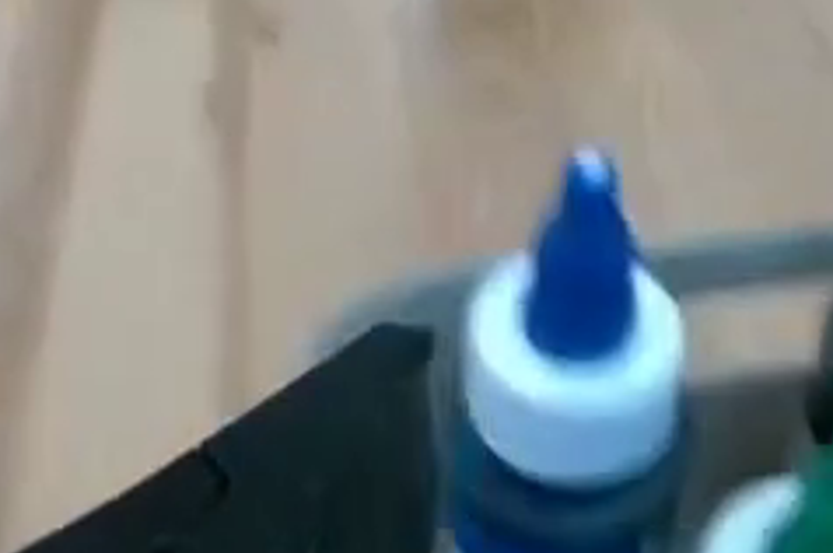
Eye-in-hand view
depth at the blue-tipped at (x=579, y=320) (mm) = 132
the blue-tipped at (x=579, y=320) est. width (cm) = 1.1
